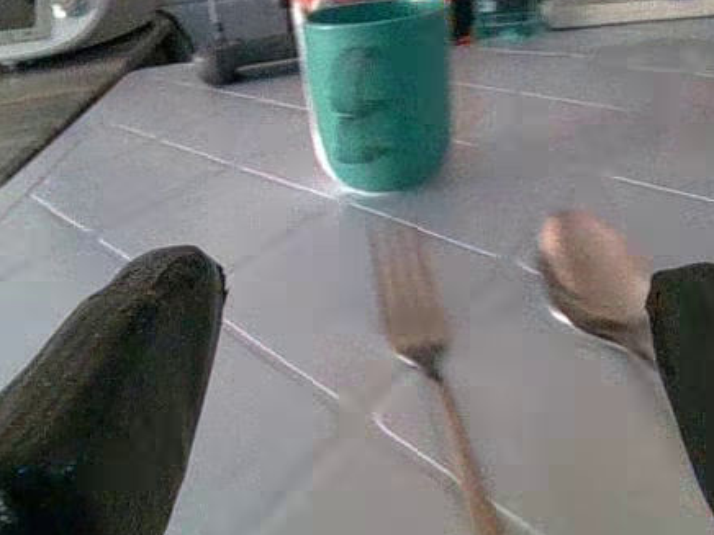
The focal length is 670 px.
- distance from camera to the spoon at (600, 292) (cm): 23.9
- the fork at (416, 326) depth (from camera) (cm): 24.8
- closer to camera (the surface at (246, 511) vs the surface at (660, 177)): surface at (246, 511)
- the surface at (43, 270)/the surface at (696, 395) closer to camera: surface at (696, 395)
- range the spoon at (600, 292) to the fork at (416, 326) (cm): 6.7
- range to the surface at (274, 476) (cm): 19.4
